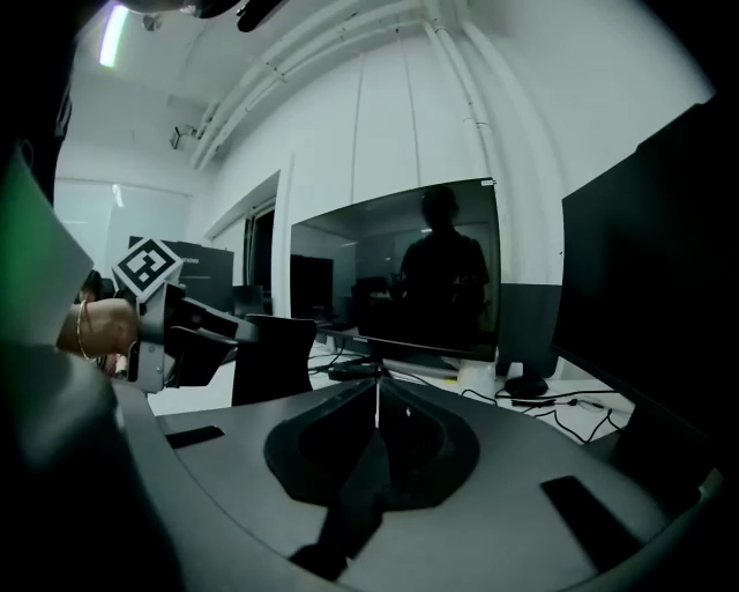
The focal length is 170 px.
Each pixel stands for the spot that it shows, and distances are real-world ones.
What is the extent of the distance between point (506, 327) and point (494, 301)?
5.66 inches

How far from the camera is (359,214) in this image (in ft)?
1.395

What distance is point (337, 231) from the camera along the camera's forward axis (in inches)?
18.24

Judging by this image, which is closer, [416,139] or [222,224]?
[416,139]

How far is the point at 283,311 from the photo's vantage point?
93.4cm

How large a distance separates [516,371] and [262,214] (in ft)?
6.564

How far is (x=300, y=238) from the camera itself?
0.544m

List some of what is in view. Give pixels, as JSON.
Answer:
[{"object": "lifted mat", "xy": [271, 359]}]

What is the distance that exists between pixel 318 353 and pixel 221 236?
8.133ft

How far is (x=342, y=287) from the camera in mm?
464

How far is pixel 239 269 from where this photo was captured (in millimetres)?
1545

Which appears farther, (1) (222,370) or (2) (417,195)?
(1) (222,370)

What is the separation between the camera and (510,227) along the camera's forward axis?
450 millimetres

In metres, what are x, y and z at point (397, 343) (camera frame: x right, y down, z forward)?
(0.046, 0.114, 0.391)

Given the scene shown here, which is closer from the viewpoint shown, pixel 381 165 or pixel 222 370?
pixel 222 370

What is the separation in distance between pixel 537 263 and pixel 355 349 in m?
0.653

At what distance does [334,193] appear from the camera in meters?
0.752

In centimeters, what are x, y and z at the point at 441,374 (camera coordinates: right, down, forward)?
(17.3, 21.6, 43.5)
